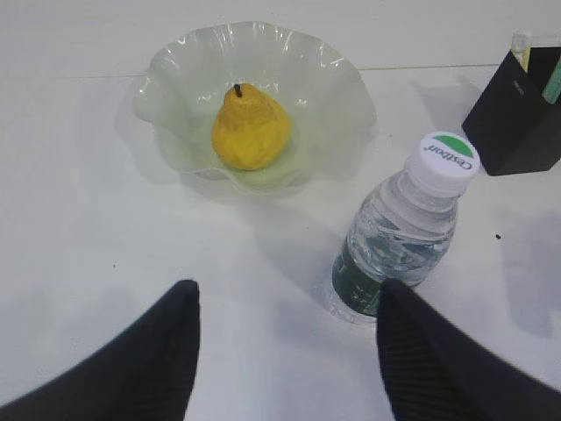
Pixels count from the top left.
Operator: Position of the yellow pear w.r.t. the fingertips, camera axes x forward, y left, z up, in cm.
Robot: (24.5, 2.7, 9.6)
